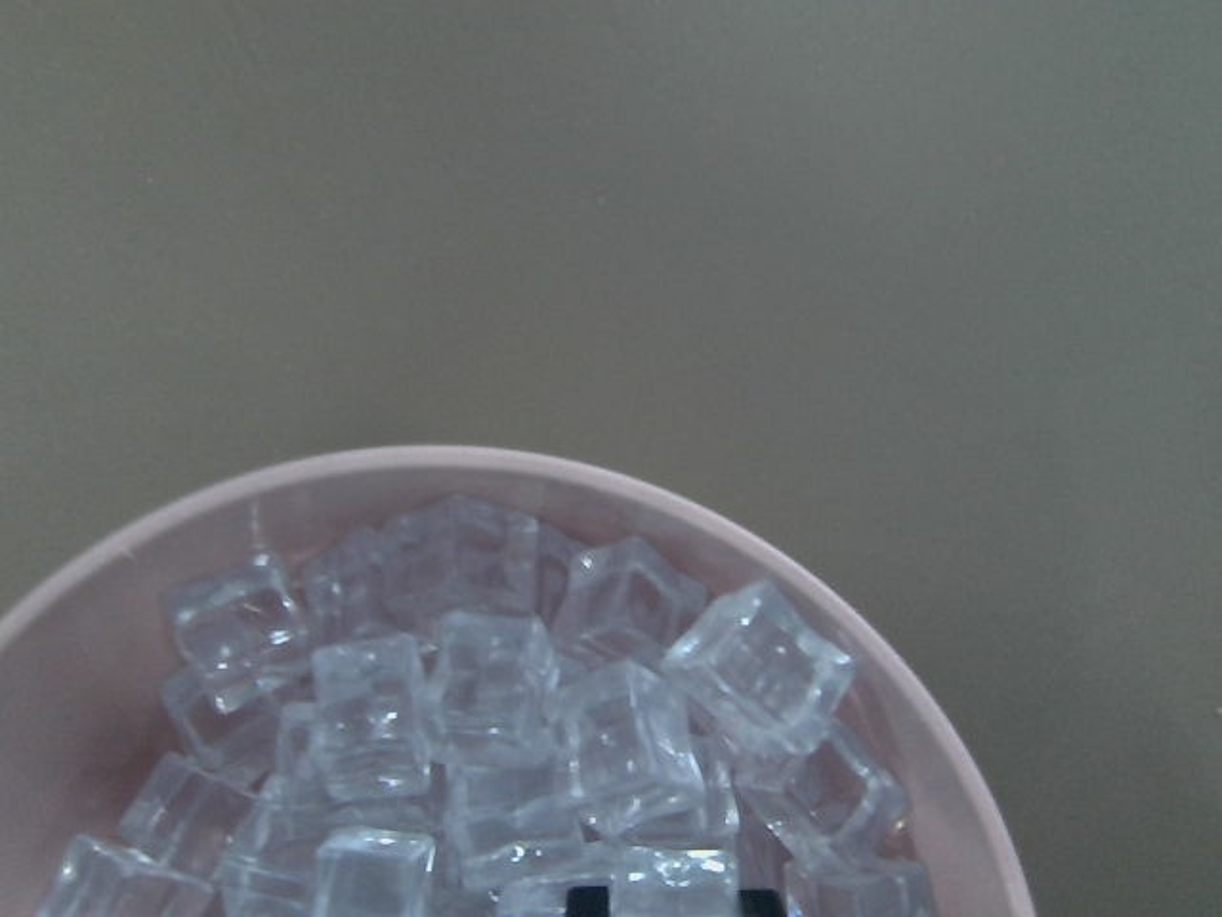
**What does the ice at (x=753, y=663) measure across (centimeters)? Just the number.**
2.9

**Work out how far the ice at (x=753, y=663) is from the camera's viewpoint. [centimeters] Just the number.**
15.4

